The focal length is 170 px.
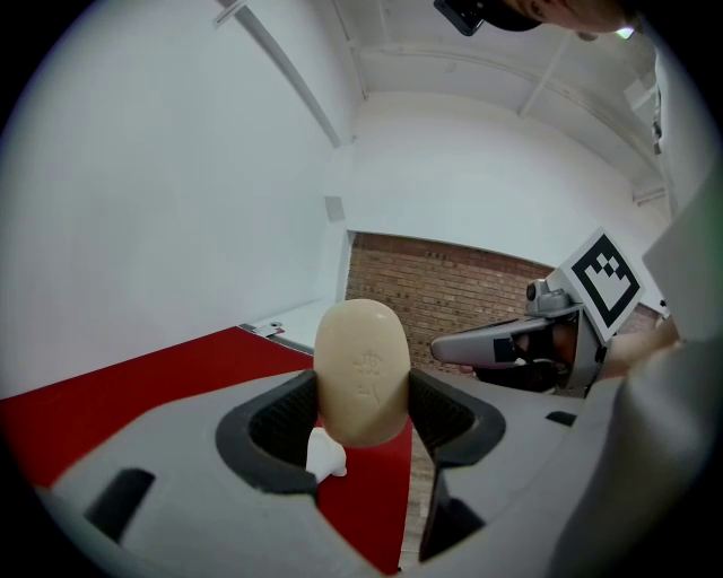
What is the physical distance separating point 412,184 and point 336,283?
3.725 ft

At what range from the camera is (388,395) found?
0.093 metres

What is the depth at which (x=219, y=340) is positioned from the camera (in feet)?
1.835

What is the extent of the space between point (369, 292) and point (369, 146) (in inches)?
58.63

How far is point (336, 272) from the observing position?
1.498m

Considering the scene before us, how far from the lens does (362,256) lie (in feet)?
5.465

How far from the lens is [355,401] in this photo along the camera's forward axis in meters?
0.091

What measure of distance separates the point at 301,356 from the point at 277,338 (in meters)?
0.176

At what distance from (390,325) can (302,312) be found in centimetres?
108.8

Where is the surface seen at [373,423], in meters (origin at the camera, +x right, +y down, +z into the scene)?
(0.007, 0.086, 0.090)

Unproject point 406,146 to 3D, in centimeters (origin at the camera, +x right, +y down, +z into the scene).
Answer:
(43.3, -136.5, 135.0)

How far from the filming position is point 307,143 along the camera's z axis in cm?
92.8

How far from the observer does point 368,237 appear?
164.1cm

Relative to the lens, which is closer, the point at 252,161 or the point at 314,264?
the point at 252,161

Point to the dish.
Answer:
(325, 455)

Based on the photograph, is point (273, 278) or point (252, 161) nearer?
point (252, 161)

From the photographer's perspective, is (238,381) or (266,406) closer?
(266,406)

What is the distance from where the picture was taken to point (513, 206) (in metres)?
1.182
